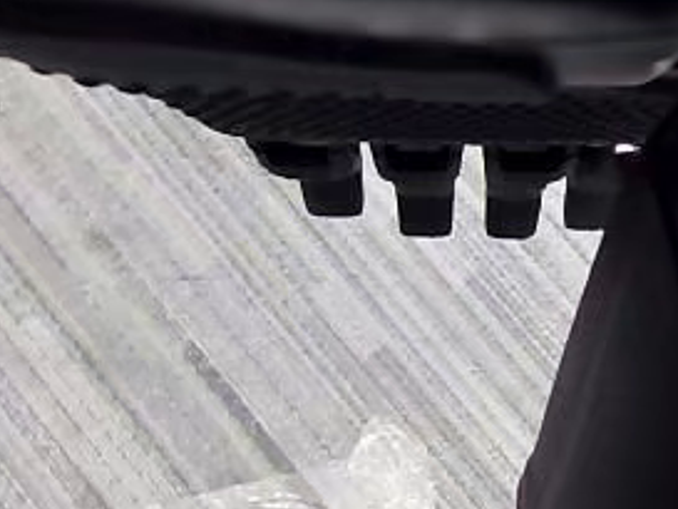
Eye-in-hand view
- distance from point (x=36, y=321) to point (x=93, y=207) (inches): 4.0
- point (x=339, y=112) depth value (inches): 3.1
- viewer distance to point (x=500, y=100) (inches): 2.4
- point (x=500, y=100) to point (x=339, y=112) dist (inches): 0.9
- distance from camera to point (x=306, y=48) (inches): 2.3
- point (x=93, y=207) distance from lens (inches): 26.0
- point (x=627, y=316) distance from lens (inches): 2.3
